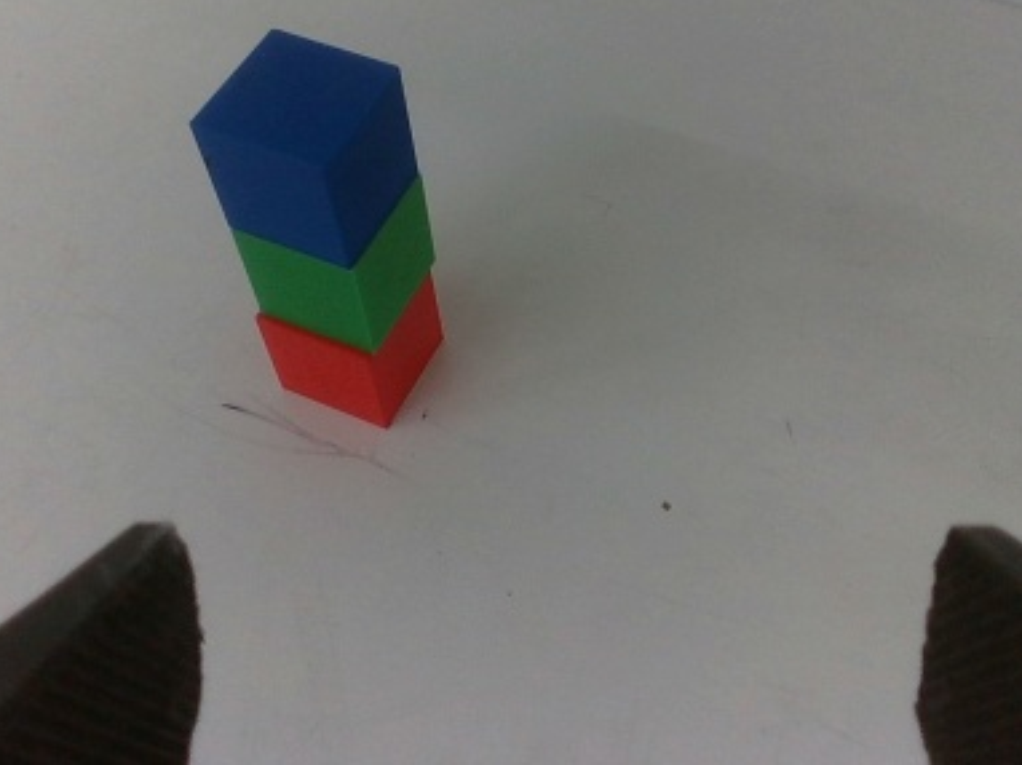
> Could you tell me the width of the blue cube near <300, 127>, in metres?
Just about 0.072 m.
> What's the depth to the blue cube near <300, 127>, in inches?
It's roughly 14.4 in from the lens.
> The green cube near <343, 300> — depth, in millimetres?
About 419 mm from the camera.
